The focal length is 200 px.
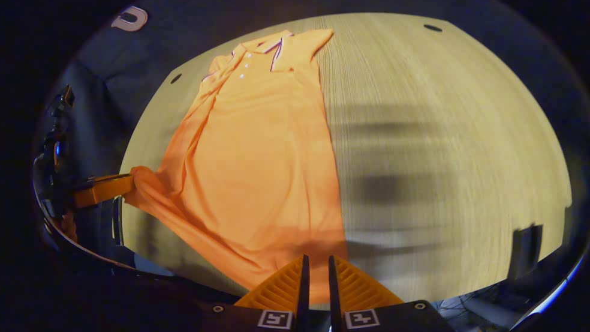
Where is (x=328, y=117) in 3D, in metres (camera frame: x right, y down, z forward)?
(0.042, -0.070, 0.233)

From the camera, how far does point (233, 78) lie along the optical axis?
0.34 meters

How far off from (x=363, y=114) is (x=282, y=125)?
0.339ft

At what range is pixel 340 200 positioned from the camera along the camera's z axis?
7.35 inches

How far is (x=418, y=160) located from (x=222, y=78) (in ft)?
1.29

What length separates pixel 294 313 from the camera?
0.07 metres

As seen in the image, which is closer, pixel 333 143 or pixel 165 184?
pixel 333 143

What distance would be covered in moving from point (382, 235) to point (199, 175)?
24.8cm

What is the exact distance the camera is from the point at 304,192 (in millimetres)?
200

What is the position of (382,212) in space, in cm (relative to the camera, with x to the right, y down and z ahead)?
(8.5, 5.1, 16.8)

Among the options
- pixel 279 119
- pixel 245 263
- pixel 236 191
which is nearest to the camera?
pixel 245 263

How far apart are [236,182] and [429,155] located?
229 mm

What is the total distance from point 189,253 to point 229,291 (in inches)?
3.43

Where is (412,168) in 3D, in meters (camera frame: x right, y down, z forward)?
(0.123, 0.001, 0.174)

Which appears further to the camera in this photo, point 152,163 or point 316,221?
point 152,163

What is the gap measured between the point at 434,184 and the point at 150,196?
378 mm

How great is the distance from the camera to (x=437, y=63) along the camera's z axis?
0.21m

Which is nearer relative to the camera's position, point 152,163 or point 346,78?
point 346,78

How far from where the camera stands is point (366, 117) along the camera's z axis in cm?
21.6

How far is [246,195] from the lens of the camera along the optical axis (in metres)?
0.22

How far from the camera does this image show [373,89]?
0.756 feet

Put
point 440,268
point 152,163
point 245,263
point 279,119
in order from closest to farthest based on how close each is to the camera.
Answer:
point 440,268 < point 245,263 < point 279,119 < point 152,163

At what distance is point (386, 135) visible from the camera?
19.8 centimetres
